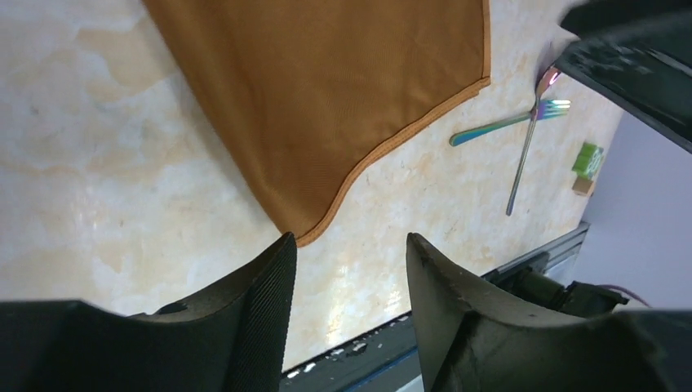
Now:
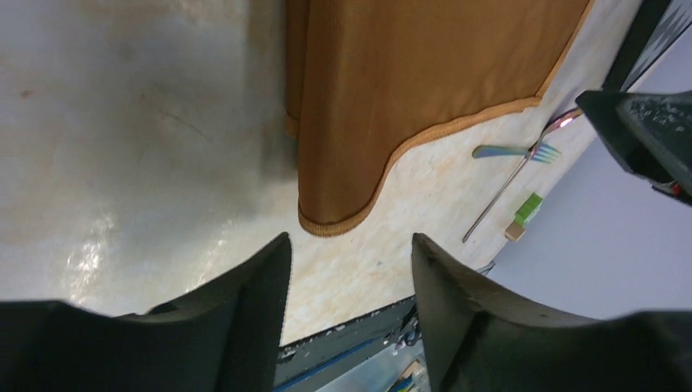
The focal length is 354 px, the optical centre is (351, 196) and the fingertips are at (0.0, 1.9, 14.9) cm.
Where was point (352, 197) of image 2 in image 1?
[311, 217]
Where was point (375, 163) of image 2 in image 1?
[330, 188]
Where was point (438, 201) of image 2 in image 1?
[440, 190]
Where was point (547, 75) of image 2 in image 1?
[482, 58]
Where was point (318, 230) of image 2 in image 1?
[298, 243]
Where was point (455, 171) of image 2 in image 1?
[441, 162]
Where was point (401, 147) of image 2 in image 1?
[356, 168]
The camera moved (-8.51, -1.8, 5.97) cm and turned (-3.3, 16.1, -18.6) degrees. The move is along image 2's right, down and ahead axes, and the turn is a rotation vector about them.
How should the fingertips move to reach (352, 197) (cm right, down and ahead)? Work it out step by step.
In image 1: (311, 217)
Lens distortion: small
With the camera's turn undone = (311, 217) rotated by (3.3, -16.1, 18.6) degrees = (204, 166)
Shift in x = 204 - 352 = -148 px
Pixels from centre = 204 - 351 = -147 px
Depth = (focal length × move right - pixels from centre × move ahead) / shift = (354 × (-8.51) - (-147) × 5.97) / (-148) = (-3012.54 - (-877.59)) / (-148) = -2134.95 / (-148) = 14.4 cm
Right of the camera = (x - centre x) × depth / focal length = (352 - 351) × 14.4 / 354 = 0.0 cm
Down from the camera = (y - centre y) × depth / focal length = (197 - 196) × 14.4 / 354 = 0.0 cm
Offset = (right, down, depth) - fingertips = (0.0, 0.0, 14.4) - (0.0, 1.9, 14.9) = (0.0, -1.9, -0.5) cm
If I closed now, would that point be between the fingertips? maybe
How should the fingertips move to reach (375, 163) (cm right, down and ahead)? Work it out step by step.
In image 1: (330, 188)
Lens distortion: small
With the camera's turn undone = (330, 188) rotated by (3.3, -16.1, 18.6) degrees = (235, 143)
Shift in x = 235 - 375 = -140 px
Pixels from centre = 235 - 351 = -116 px
Depth = (focal length × move right - pixels from centre × move ahead) / shift = (354 × (-8.51) - (-116) × 5.97) / (-140) = (-3012.54 - (-692.52)) / (-140) = -2320.02 / (-140) = 16.6 cm
Right of the camera = (x - centre x) × depth / focal length = (375 - 351) × 16.6 / 354 = 1.1 cm
Down from the camera = (y - centre y) × depth / focal length = (163 - 196) × 16.6 / 354 = -1.5 cm
Offset = (right, down, depth) - fingertips = (1.1, -1.5, 16.6) - (0.0, 1.9, 14.9) = (1.1, -3.4, 1.7) cm
If I closed now, would that point be between the fingertips? no
